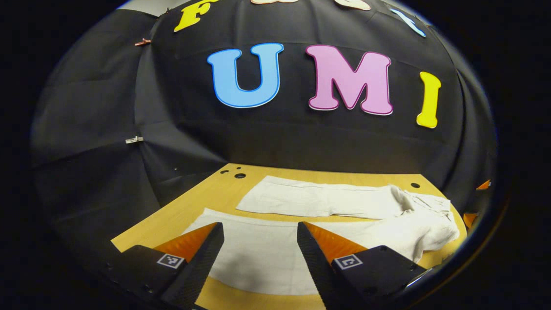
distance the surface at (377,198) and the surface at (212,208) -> 54.5cm or so.
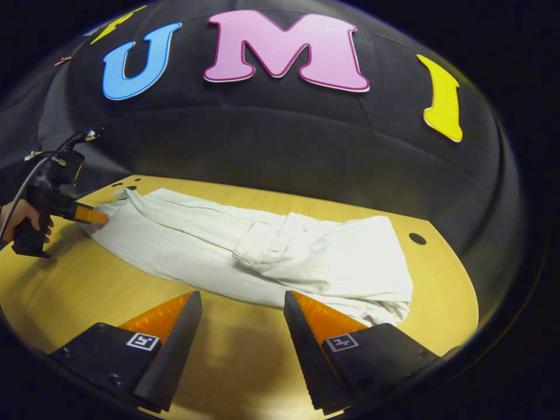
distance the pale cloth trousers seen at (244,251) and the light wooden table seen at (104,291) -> 23.8cm or so.
